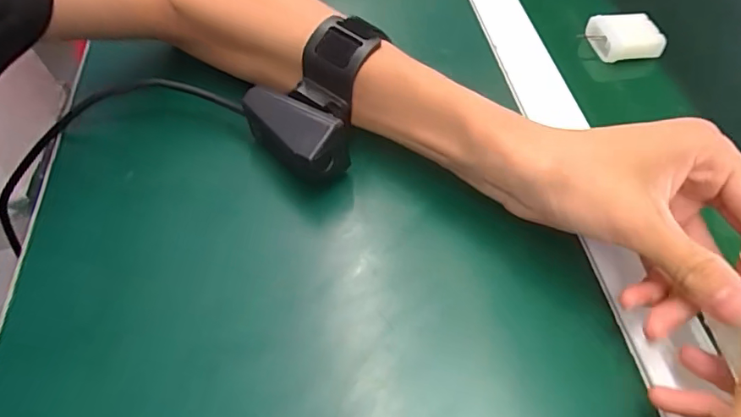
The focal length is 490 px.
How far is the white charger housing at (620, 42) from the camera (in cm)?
39.4
